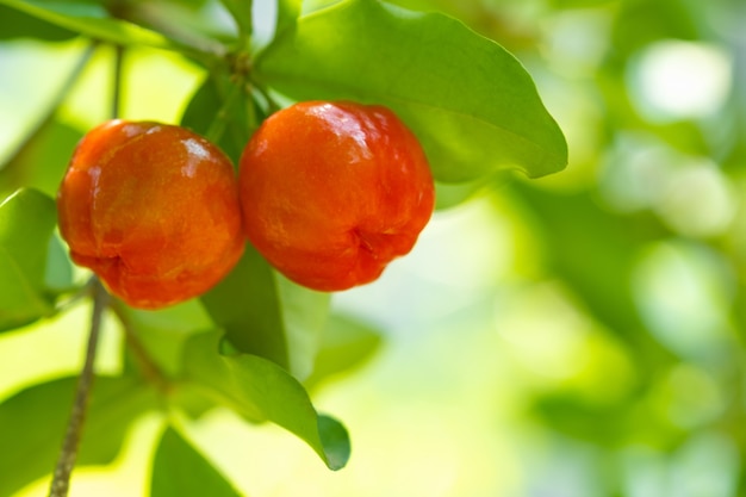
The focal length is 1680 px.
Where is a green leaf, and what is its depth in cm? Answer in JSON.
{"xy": [265, 396], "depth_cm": 19.1}
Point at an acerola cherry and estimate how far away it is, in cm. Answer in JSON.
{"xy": [334, 192], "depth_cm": 18.7}
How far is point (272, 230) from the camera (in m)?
0.190
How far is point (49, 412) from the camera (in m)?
0.225
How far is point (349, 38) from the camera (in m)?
0.200
